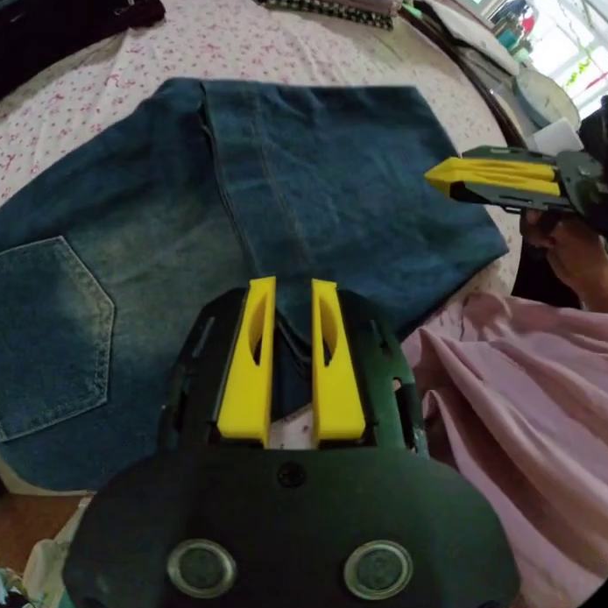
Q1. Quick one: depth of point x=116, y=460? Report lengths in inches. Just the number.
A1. 5.4

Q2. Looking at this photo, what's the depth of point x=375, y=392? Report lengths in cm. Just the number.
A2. 7.4

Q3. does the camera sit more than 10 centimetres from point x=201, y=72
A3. yep

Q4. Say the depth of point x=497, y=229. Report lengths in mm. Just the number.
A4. 289

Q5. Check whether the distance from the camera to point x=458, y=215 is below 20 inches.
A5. yep

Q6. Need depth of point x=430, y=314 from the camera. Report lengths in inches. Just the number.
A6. 9.7

